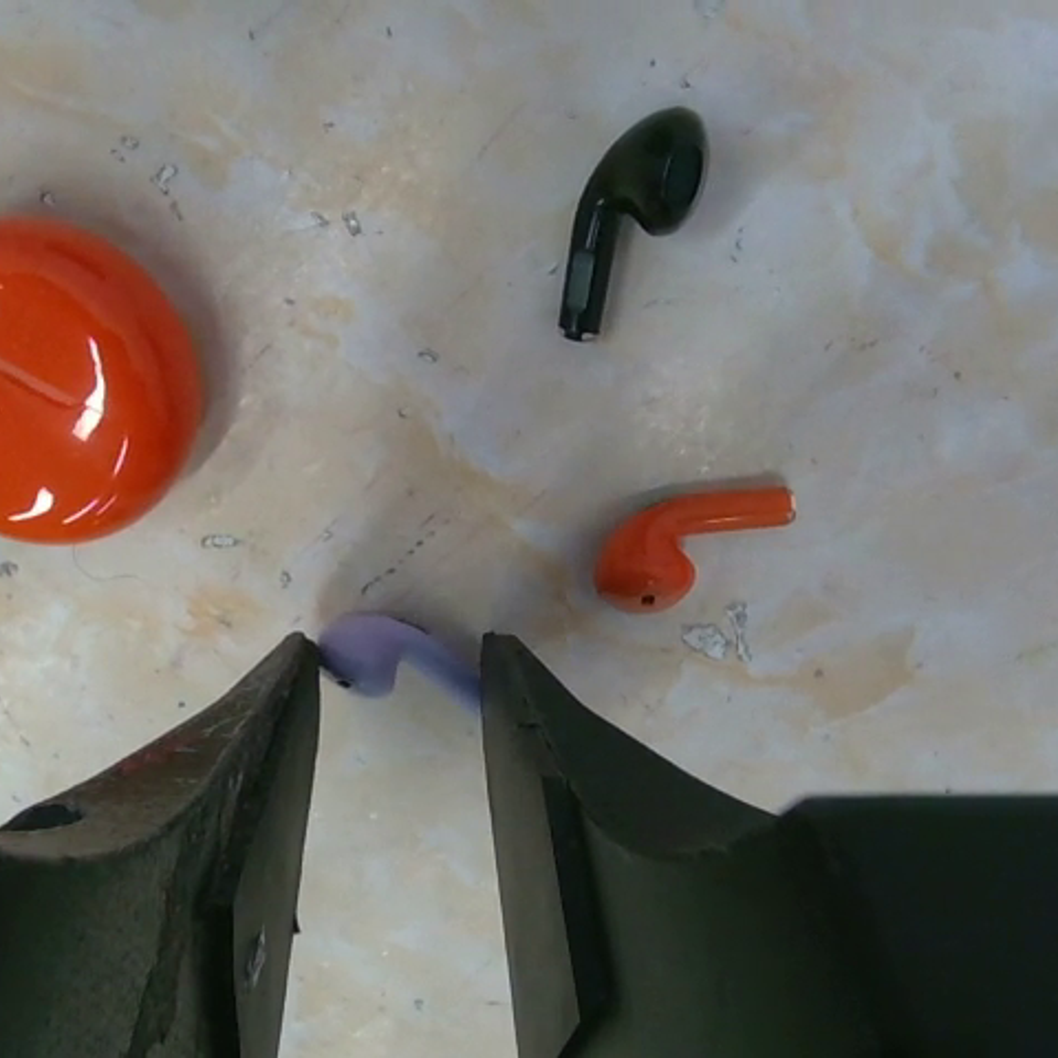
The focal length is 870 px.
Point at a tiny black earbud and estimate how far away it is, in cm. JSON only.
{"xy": [649, 177], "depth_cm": 11.1}
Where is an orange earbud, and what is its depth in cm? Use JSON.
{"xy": [642, 574], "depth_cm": 13.3}
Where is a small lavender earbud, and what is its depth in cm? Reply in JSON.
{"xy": [364, 649], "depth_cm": 15.3}
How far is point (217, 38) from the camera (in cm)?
11.8
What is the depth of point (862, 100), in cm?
11.3
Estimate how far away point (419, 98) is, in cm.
11.8
